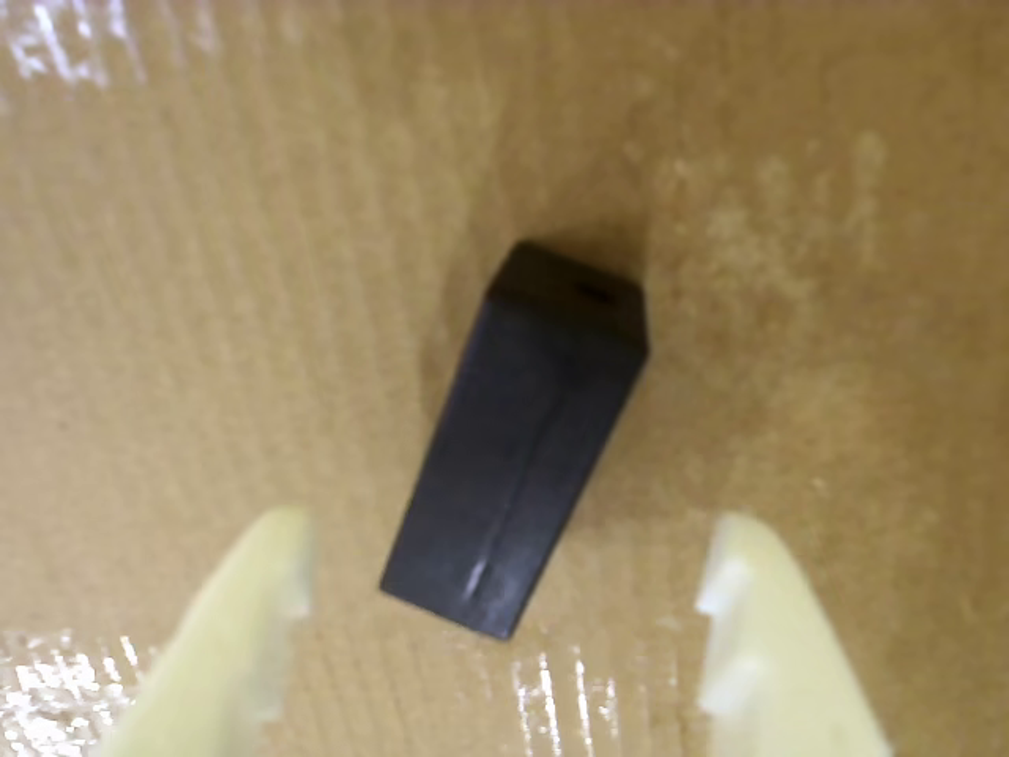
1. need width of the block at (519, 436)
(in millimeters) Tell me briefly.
Width-wise, the block at (519, 436) comes in at 15 millimeters.
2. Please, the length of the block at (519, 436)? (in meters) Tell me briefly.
The physical length of the block at (519, 436) comes to roughly 0.037 meters.
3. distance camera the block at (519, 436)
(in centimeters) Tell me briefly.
The camera is separated from the block at (519, 436) by 12.2 centimeters.
